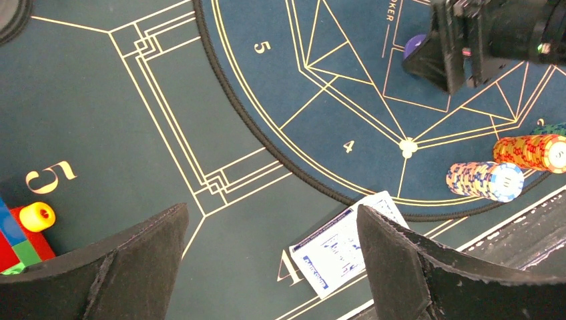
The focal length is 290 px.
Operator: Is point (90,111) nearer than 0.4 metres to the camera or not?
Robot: Yep
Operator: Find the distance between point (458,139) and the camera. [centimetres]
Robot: 36.2
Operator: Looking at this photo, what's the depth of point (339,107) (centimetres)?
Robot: 33.5
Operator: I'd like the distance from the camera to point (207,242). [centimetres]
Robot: 32.2
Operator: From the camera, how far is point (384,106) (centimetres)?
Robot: 34.4
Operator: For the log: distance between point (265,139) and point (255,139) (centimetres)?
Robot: 1.2
